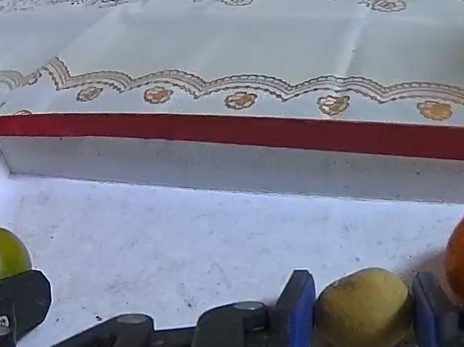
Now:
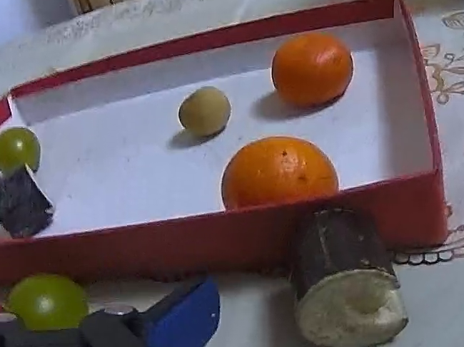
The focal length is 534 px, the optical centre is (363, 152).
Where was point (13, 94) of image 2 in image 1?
out of view
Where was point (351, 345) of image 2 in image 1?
out of view
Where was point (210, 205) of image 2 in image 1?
out of view
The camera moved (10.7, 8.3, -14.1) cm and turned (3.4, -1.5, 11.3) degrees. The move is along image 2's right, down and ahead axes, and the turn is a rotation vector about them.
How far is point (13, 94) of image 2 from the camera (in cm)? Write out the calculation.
Match in image 1: out of view, so can't triangulate
Estimated depth ≈ 36.2 cm
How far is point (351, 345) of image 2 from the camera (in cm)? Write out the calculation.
Match in image 1: out of view, so can't triangulate
Estimated depth ≈ 16.1 cm
